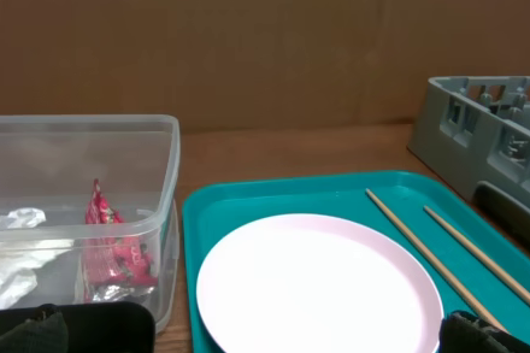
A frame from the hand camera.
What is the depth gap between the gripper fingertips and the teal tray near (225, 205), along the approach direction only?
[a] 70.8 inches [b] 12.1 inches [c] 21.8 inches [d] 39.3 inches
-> [b]
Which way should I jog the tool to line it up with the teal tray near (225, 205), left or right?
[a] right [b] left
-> [b]
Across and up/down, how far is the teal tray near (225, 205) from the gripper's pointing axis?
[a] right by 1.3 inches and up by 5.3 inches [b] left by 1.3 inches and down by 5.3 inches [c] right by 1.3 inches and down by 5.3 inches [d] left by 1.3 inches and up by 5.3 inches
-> [b]
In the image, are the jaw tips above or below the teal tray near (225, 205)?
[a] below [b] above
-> [a]
